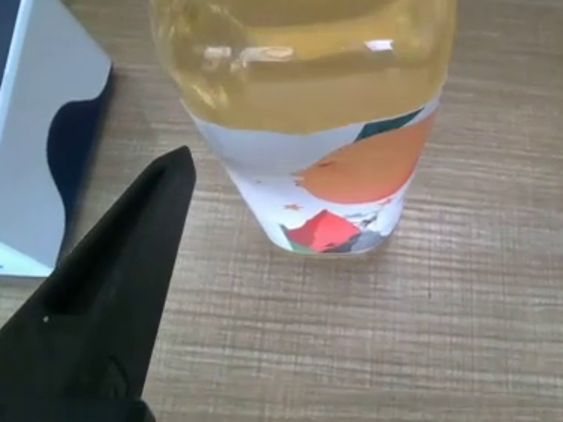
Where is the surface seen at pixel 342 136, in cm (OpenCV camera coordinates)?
(1.3, -1.5, 10.0)

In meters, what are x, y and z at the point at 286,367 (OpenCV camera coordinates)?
(0.003, 0.065, 0.211)

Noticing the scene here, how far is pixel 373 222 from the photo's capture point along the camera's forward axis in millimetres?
167

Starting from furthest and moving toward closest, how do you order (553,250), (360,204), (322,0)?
1. (553,250)
2. (360,204)
3. (322,0)

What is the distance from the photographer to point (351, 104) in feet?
0.304

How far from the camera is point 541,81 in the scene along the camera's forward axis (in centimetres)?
23.3

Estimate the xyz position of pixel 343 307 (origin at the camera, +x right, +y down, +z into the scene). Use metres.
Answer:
(0.028, 0.042, 0.214)

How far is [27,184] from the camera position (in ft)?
0.677

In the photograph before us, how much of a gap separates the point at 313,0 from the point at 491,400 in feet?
0.602

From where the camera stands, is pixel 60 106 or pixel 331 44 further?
pixel 60 106

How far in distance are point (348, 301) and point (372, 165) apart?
0.366ft

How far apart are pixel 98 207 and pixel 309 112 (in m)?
0.174

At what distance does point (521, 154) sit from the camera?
22.3 cm

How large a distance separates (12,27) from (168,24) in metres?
0.134

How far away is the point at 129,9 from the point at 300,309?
0.609 ft

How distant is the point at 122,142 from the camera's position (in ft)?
0.822

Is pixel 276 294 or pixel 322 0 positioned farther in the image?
pixel 276 294

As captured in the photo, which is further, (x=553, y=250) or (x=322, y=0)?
(x=553, y=250)

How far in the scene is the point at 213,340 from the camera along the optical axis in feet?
0.709

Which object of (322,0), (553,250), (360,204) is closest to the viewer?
(322,0)

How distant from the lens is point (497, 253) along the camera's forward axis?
21.3 centimetres

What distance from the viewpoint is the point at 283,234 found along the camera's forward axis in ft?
0.583

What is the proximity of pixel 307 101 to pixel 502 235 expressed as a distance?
0.159 metres
